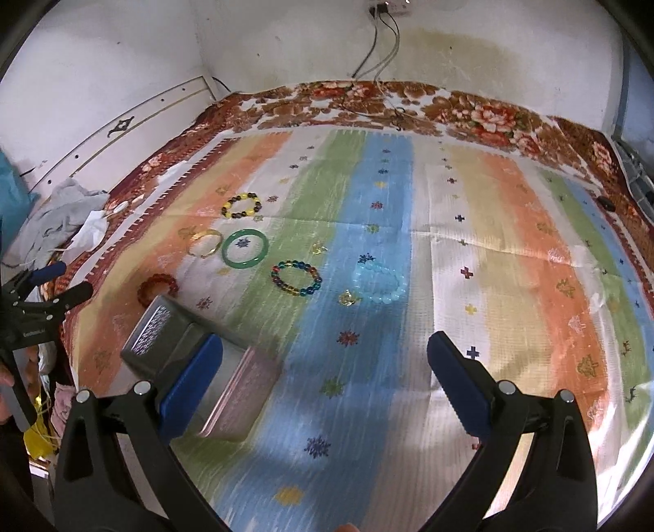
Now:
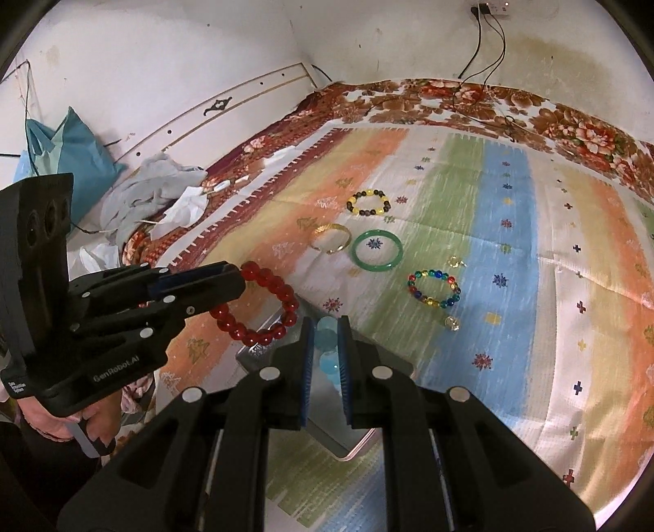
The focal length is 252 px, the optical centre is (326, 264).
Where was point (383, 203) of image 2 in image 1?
[254, 204]
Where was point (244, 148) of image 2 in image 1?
[143, 168]
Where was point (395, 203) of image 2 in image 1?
[266, 203]
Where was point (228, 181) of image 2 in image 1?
[126, 202]
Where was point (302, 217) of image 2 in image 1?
[183, 227]
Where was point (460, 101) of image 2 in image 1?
[350, 99]
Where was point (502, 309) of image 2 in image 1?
[370, 285]
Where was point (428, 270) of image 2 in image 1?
[291, 260]
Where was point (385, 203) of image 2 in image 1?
[256, 203]
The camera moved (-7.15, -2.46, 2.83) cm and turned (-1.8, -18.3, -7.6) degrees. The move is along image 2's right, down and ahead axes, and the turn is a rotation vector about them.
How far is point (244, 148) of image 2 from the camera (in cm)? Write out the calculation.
Match in image 1: (143, 168)
Lens distortion: too large to triangulate
Depth by eye ≈ 82.2 cm
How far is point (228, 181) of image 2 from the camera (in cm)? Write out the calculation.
Match in image 1: (126, 202)
Lens distortion: too large to triangulate
Depth by eye ≈ 64.4 cm
